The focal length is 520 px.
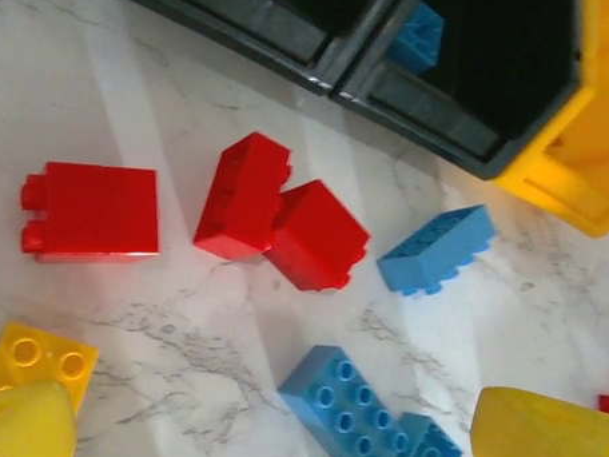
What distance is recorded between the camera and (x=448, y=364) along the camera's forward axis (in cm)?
31.0

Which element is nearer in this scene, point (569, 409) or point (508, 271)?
point (569, 409)

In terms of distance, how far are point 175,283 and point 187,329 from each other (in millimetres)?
20

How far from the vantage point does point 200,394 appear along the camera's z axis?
0.720ft

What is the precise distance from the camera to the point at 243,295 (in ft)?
0.784

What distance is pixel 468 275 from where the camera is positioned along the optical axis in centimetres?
33.2

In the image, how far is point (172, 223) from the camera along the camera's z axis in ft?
0.736

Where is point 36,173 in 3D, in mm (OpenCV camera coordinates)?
(-103, -21, 195)

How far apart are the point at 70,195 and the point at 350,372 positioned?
14.3cm

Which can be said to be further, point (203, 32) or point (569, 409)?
point (203, 32)

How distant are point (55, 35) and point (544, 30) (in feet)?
0.828

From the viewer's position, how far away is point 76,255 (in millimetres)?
175

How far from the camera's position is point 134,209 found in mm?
183

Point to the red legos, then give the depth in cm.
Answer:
[245, 191], 21.2 cm

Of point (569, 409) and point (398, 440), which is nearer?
point (569, 409)

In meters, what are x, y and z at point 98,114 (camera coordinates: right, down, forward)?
(-0.085, -0.047, 0.212)

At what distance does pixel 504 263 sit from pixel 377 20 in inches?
7.74

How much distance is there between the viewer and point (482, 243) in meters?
0.293
